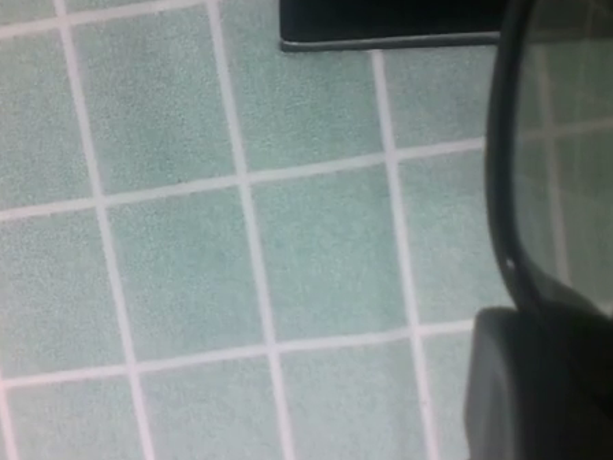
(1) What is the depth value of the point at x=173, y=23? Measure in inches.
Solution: Somewhere near 9 in.
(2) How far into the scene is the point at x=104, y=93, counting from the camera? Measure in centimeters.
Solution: 22 cm.
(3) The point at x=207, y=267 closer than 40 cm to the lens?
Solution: yes
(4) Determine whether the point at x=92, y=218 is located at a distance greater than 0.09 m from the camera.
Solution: yes
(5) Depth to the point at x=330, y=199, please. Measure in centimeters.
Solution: 22 cm.
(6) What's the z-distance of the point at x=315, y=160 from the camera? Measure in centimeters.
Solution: That's 22 cm.
